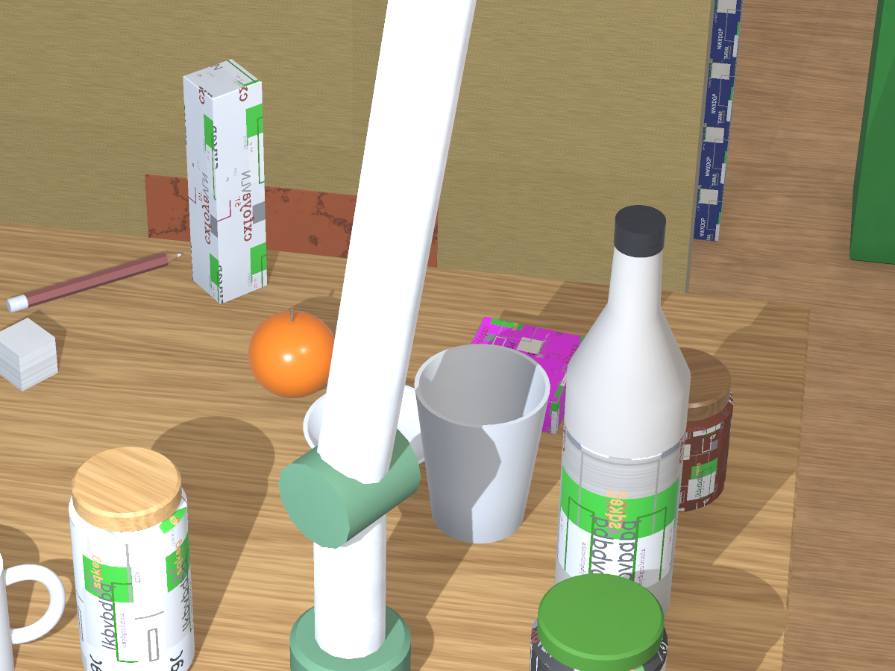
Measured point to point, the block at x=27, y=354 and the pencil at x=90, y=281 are 0.4 ft apart.
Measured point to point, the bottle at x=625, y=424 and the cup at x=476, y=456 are 0.5 ft apart.
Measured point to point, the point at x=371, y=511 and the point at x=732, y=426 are 1.3 ft apart.
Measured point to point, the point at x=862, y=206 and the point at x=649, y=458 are 6.0 ft apart.
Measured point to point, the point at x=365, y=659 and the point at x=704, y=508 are 1.0 ft apart.
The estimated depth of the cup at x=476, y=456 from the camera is 5.7 ft.
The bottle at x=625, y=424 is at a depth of 5.3 ft.
